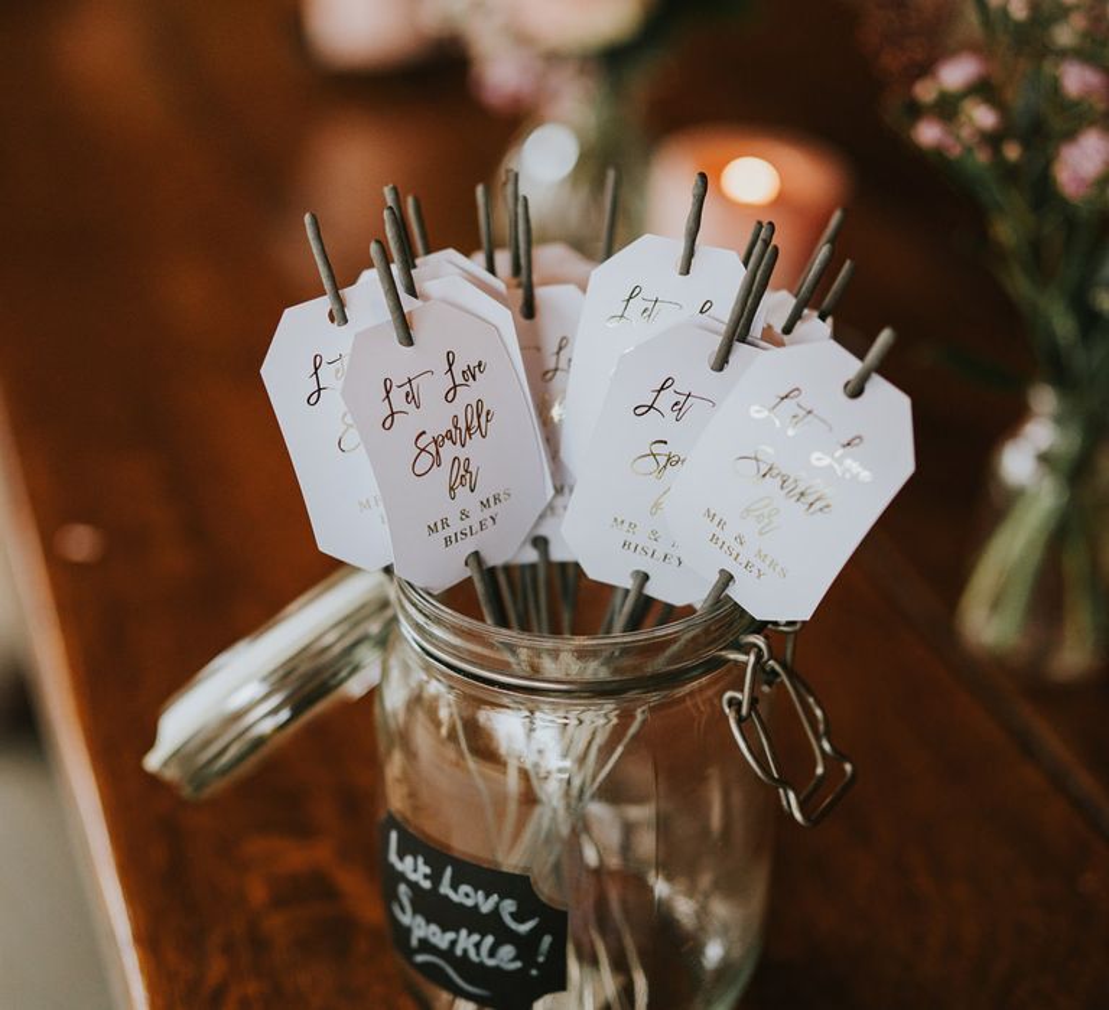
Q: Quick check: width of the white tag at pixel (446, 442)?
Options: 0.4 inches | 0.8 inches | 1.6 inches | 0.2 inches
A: 1.6 inches
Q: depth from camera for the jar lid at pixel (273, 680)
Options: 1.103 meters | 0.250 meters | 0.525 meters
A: 0.525 meters
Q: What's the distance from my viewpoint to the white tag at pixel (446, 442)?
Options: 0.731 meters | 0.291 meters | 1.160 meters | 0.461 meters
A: 0.461 meters
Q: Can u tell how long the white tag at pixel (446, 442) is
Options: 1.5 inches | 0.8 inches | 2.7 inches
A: 2.7 inches
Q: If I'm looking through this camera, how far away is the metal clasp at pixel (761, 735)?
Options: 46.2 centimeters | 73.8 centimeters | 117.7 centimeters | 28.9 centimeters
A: 46.2 centimeters
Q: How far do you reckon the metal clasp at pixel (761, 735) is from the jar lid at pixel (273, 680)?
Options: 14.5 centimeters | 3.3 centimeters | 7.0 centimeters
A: 14.5 centimeters
